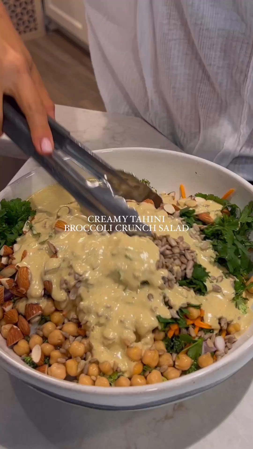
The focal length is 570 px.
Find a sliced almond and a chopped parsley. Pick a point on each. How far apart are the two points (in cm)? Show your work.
Sliced almond: at (24, 278), depth ≈ 48.0 cm
Chopped parsley: at (196, 280), depth ≈ 48.2 cm
Offset across the image ≈ 14.6 cm
Depth offset = 48.2 - 48.0 = 0.2 cm
Total distance = √(offset across the image² + depth offset²) = √(14.6² + 0.2²) = 14.6 cm
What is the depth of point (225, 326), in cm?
47.1
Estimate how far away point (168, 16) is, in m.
0.57
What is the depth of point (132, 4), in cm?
60.5
